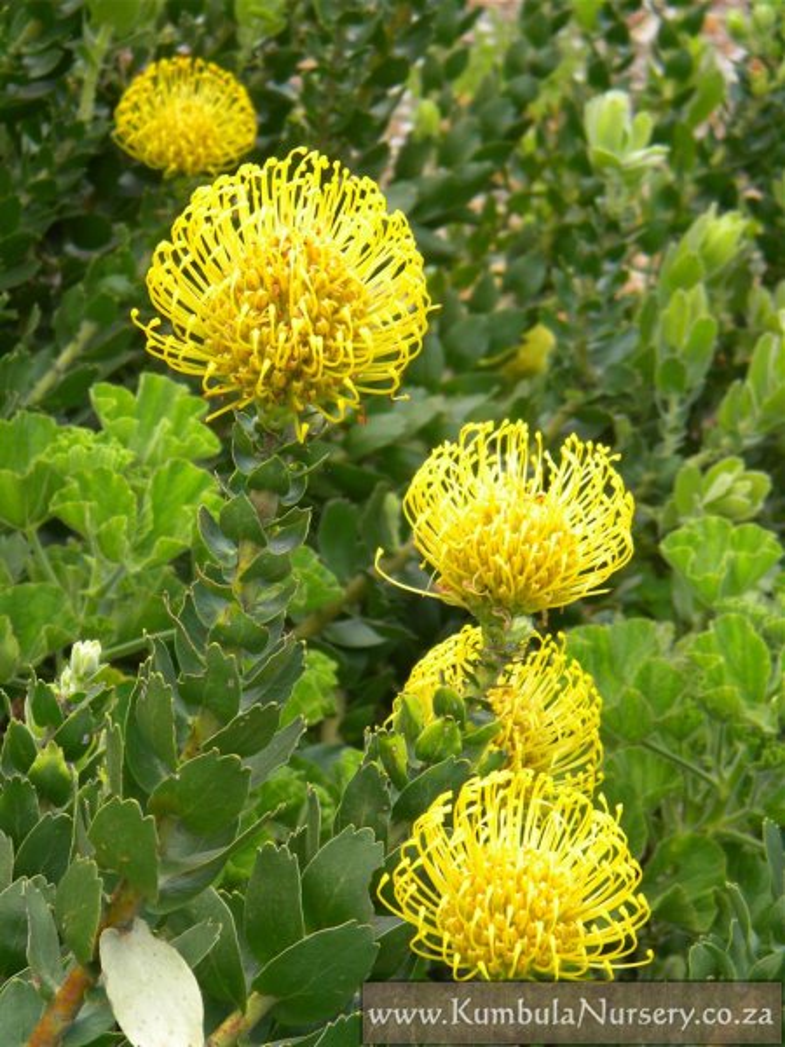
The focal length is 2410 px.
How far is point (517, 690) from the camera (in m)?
0.77
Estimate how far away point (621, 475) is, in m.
1.16
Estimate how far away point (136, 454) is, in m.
0.94
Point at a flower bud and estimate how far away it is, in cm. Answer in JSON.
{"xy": [51, 775], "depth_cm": 74.2}
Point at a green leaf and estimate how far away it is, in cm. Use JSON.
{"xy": [156, 419], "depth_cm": 94.8}
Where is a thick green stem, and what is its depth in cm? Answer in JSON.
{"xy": [93, 74], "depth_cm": 110.1}
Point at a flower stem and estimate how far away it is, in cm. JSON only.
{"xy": [348, 597], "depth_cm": 109.9}
